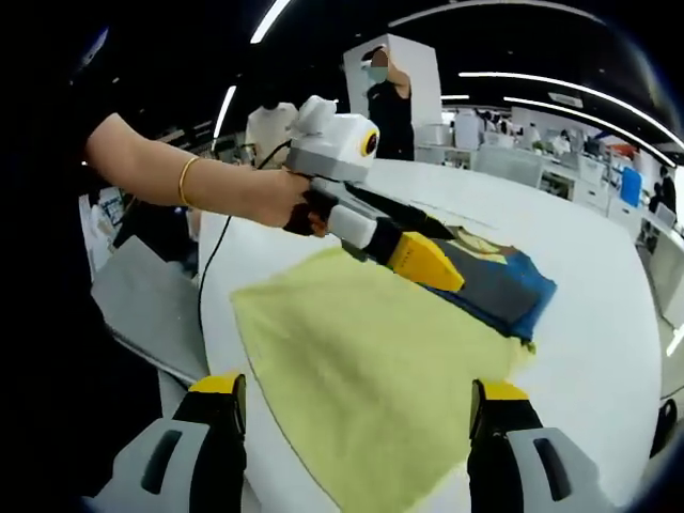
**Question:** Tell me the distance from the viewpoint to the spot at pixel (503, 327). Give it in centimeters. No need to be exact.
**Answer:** Approximately 22cm.

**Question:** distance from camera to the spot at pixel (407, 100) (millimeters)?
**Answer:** Approximately 1307mm.

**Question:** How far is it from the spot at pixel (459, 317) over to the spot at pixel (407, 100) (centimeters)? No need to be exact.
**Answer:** Approximately 175cm.

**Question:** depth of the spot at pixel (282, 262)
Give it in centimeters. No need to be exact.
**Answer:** Approximately 41cm.

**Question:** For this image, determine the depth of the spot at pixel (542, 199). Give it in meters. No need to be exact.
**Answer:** Approximately 0.58m.

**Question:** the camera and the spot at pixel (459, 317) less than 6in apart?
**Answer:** Nope.

